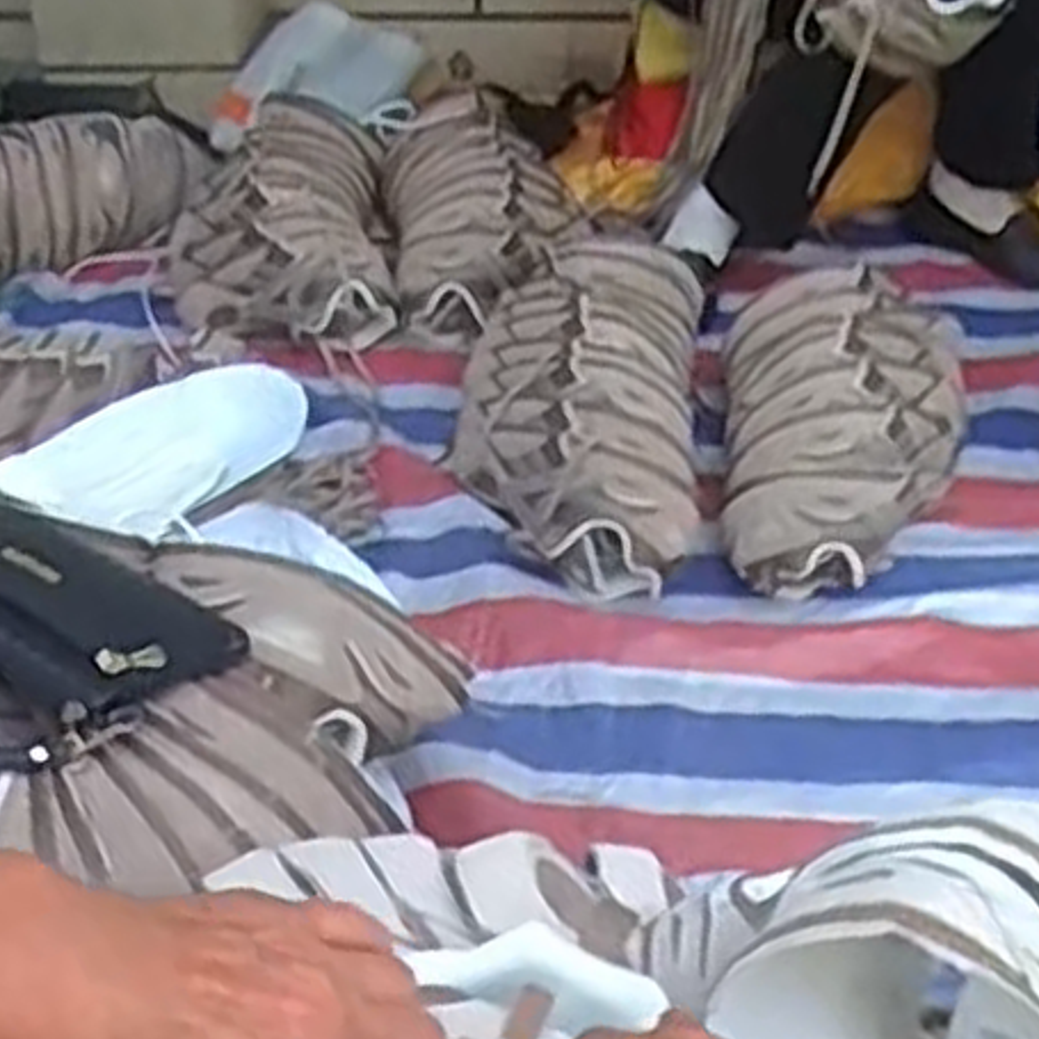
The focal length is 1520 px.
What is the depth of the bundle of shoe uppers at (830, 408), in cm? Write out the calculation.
Endpoints: (844, 264), (844, 587)
True size ≈ 30.0 cm
Apparent size = 587 - 264 = 323 px
Depth = focal length * true size / apparent size = 1520 * 30.0 / 323 = 141.2 cm
